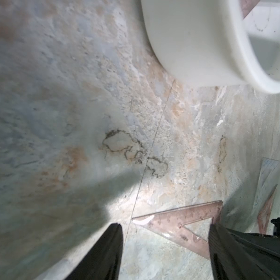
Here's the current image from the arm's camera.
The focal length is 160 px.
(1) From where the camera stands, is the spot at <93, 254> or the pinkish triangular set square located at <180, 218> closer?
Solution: the spot at <93, 254>
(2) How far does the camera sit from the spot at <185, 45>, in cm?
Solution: 7.4 centimetres
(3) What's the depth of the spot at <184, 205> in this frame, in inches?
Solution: 5.6 inches
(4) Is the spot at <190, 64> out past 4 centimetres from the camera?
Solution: yep
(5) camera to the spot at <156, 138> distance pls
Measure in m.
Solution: 0.117 metres
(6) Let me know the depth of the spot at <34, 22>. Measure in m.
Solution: 0.079 metres
